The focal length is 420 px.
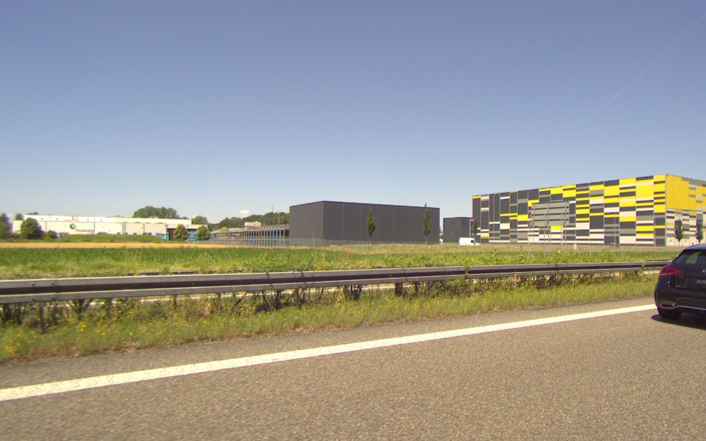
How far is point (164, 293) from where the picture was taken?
7.02m

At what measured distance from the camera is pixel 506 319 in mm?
7220

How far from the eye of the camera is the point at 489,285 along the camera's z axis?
32.8ft

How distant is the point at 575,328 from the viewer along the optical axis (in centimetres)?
677

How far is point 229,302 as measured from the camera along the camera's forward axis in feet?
24.1

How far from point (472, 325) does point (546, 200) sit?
44.4m

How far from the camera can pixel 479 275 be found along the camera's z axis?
1094cm

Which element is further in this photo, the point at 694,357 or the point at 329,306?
the point at 329,306

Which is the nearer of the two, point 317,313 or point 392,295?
point 317,313

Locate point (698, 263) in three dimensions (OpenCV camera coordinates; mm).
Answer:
(4670, 559, 5717)

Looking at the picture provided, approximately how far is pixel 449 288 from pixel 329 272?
3.58 metres

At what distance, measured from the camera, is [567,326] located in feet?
22.3

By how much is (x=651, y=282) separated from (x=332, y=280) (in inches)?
201

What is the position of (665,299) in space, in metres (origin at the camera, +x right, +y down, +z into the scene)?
(4.22, 1.03, 5.71)

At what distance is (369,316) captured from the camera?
23.0 ft

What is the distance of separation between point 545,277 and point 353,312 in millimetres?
7488

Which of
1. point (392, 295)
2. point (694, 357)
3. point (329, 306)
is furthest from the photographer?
point (392, 295)

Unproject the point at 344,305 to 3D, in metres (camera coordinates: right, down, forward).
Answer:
(-0.16, 1.53, 7.80)

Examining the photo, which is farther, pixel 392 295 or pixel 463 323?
pixel 392 295

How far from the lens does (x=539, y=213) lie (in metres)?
47.2

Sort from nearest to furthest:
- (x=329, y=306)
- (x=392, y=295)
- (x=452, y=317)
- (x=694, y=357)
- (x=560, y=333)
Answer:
(x=694, y=357), (x=560, y=333), (x=452, y=317), (x=329, y=306), (x=392, y=295)

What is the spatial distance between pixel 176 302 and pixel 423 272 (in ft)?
16.8

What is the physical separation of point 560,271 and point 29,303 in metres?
12.2
